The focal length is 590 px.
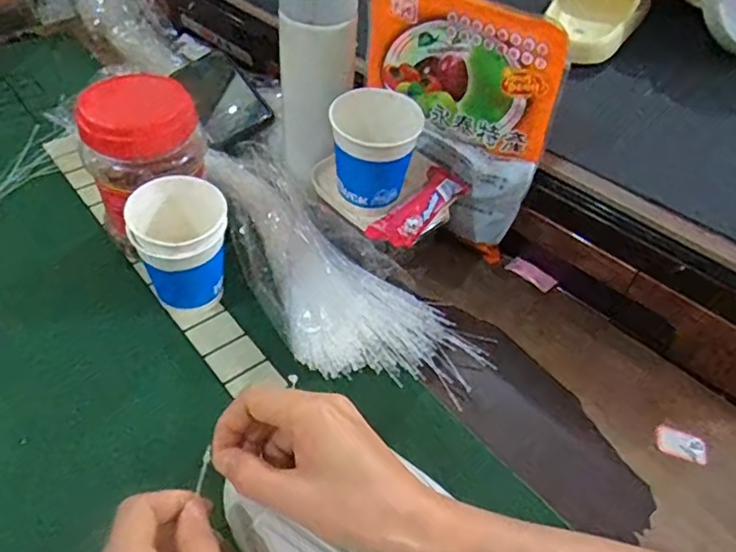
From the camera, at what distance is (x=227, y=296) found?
49.2cm

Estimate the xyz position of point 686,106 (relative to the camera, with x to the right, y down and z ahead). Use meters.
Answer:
(0.348, -0.186, 0.647)

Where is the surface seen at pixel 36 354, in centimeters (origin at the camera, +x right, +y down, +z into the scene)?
(-25.6, 6.1, 45.4)

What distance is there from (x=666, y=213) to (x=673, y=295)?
7.0 cm

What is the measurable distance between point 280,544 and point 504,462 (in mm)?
174

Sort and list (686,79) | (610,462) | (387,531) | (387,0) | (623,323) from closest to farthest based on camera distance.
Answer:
(387,531)
(610,462)
(387,0)
(623,323)
(686,79)

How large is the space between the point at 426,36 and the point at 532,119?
107 mm

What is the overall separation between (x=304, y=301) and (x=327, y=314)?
0.02m

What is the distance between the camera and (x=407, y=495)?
299 millimetres

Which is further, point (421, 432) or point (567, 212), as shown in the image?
point (567, 212)

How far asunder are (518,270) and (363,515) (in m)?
0.33

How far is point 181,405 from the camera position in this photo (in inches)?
16.80

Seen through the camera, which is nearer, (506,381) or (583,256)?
(506,381)

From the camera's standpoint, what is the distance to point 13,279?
496 millimetres

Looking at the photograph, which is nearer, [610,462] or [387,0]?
[610,462]

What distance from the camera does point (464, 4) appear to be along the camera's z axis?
434mm

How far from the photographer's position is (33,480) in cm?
38.6

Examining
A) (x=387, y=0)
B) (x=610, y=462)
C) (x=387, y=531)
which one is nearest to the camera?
(x=387, y=531)

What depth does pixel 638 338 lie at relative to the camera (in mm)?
517

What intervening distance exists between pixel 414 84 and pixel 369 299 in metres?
0.19

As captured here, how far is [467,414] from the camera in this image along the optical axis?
0.44 meters

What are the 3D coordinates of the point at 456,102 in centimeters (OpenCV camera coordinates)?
(7.2, -14.1, 48.0)

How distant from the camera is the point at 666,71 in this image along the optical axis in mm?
623
